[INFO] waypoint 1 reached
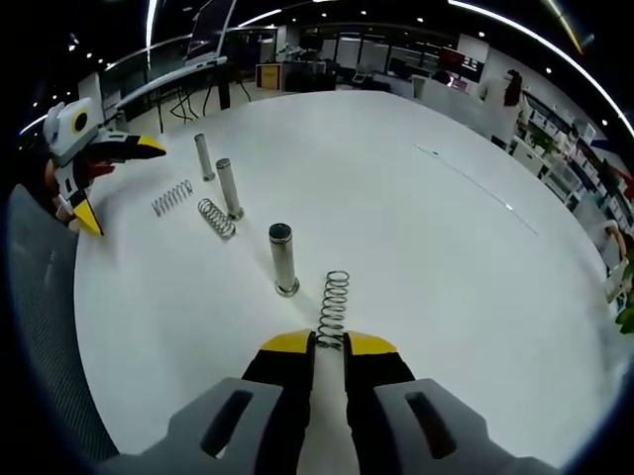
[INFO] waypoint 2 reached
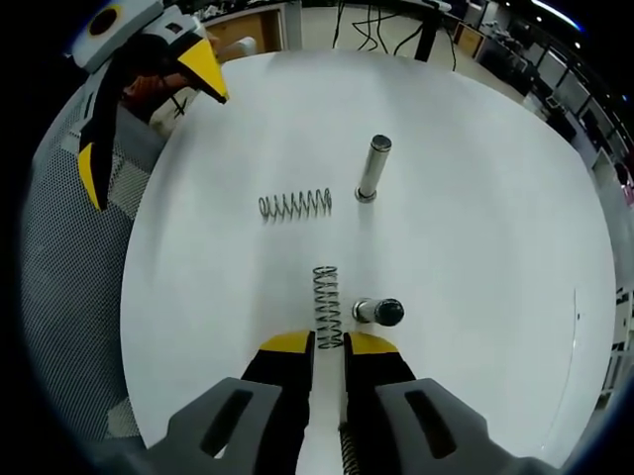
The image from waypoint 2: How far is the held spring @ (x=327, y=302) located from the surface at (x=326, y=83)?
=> Straight line: 25.7 cm.
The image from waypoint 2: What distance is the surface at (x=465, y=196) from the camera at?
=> It's 16.0 cm away.
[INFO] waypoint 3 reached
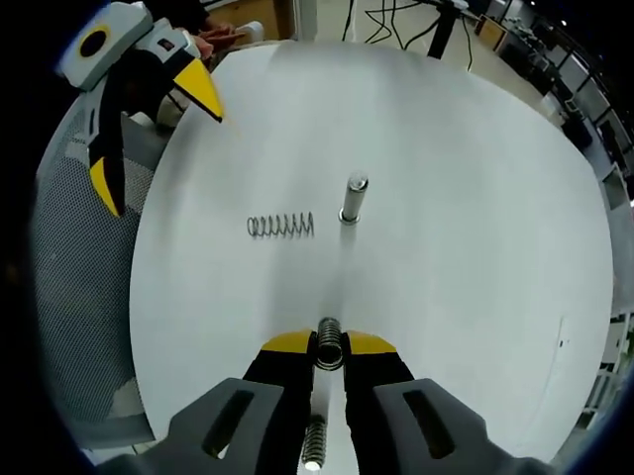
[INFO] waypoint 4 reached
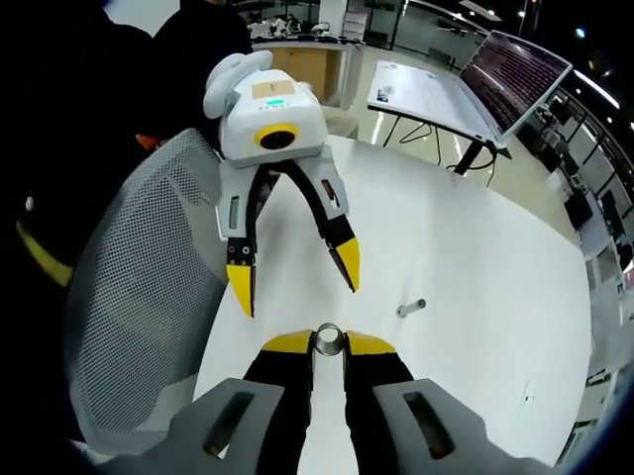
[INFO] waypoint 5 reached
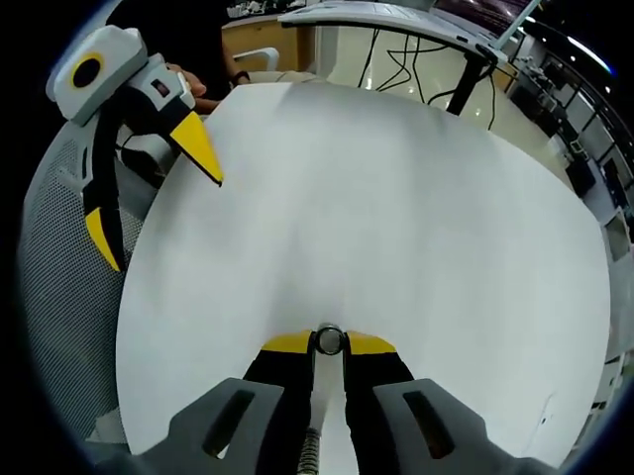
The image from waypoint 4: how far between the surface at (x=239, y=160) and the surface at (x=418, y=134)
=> Straight line: 212.9 cm.
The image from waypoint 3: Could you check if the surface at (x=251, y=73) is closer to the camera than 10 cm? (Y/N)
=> N
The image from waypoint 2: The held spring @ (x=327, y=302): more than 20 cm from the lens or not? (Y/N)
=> N
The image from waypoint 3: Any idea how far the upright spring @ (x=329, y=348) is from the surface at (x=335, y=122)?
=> The distance is about 20.1 cm.
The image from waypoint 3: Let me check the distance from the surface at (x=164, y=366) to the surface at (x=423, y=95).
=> About 43.9 cm.
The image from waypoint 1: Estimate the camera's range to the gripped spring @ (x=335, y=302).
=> 14.0 cm.
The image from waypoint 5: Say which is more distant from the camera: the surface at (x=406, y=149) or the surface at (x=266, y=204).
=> The more distant is the surface at (x=406, y=149).
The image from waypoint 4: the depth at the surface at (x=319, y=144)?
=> Somewhere near 14.5 cm.
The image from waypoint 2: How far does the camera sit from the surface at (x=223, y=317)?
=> I'd say 12.9 cm.
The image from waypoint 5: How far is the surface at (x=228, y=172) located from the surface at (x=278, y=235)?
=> Close to 9.6 cm.
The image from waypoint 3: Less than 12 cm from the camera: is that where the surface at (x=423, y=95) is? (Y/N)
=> N
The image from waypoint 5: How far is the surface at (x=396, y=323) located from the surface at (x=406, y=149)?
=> It comes to 18.6 cm.
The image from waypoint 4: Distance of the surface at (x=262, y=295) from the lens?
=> Looks like 25.9 cm.
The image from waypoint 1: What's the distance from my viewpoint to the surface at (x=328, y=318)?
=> 13.2 cm, roughly.
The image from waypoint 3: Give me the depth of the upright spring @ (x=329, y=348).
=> Roughly 10.7 cm.
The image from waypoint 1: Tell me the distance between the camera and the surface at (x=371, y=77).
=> The surface at (x=371, y=77) sits about 345.0 cm away.
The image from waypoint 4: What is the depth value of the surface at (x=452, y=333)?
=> Roughly 24.3 cm.
